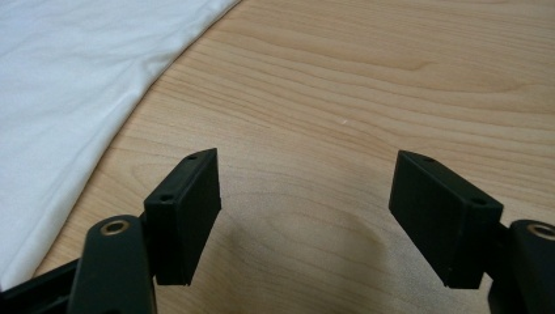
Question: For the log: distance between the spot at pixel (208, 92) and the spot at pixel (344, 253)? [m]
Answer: 0.108 metres

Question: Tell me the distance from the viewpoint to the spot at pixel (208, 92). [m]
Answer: 0.157 metres

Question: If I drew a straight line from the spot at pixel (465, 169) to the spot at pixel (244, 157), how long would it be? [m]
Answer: 0.102 metres

